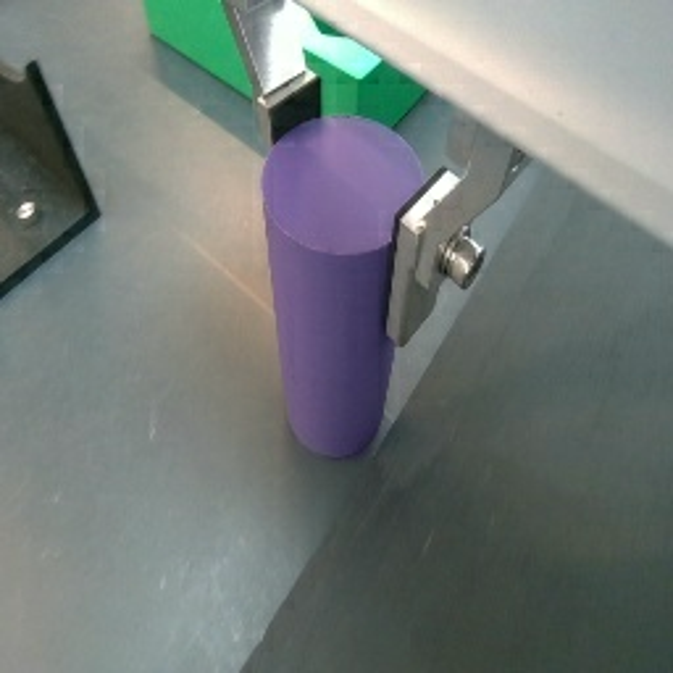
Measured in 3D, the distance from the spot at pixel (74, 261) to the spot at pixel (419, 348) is 20 centimeters.
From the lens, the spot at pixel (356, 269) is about 12 centimeters away.
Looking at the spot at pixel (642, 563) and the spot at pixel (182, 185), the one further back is the spot at pixel (182, 185).
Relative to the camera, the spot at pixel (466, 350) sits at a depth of 19 centimeters.
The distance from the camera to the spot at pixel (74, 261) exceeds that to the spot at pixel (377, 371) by 8 centimeters.
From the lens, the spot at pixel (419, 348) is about 22 centimeters away.
